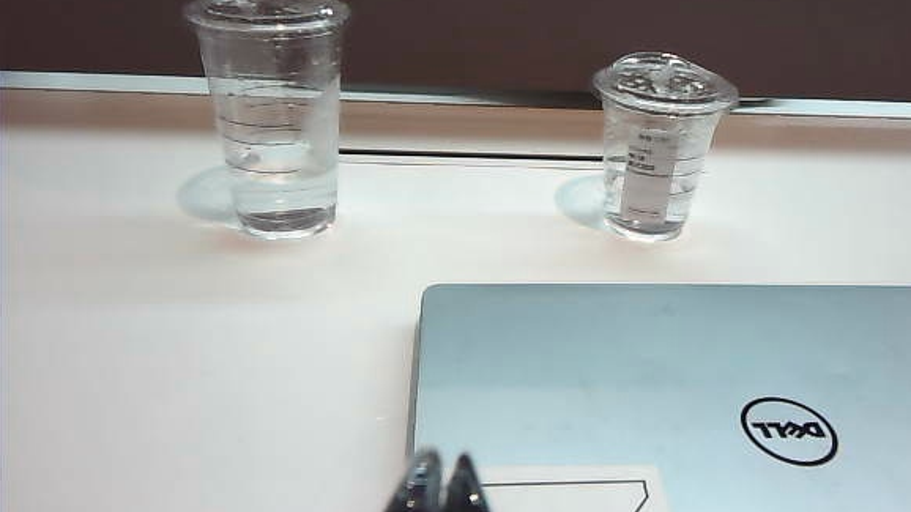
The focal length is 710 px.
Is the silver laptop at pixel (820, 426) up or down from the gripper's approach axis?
down
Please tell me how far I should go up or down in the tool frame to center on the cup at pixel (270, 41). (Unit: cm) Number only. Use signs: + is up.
-4
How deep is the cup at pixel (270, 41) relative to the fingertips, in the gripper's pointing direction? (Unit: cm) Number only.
33
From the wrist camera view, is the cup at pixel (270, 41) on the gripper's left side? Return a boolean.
True
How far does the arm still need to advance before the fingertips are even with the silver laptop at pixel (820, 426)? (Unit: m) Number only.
0.16
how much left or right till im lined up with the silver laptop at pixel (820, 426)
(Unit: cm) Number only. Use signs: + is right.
14
